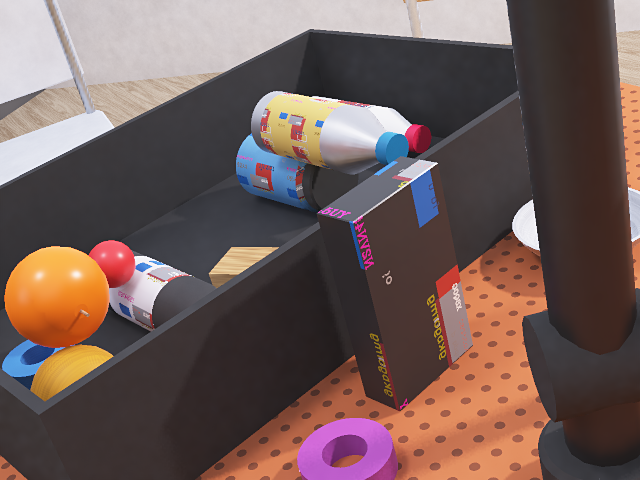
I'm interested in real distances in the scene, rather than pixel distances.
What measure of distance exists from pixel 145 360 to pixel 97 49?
417.5 cm

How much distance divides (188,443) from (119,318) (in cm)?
26.1

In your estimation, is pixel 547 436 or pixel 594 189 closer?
pixel 594 189

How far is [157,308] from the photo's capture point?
796 millimetres

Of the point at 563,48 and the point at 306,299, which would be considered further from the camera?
the point at 306,299

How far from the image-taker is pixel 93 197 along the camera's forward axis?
1.009m

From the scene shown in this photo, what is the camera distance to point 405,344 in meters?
0.673

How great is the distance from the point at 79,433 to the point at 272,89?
63.1 centimetres

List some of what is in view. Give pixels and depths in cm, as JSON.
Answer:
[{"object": "ball", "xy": [114, 262], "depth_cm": 80.6}]

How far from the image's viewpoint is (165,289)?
2.623 feet

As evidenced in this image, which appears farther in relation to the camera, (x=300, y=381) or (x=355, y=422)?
(x=300, y=381)

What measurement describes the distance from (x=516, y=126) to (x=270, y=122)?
9.29 inches

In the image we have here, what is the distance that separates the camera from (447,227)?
2.228 feet

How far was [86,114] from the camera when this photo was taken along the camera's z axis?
8.976 ft

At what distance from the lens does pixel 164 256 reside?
984mm

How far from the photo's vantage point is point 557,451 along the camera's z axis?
1.855ft

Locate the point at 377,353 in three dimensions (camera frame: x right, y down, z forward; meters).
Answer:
(0.041, 0.081, 0.667)

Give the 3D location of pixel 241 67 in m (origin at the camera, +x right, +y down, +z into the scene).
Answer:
(-0.093, -0.204, 1.103)
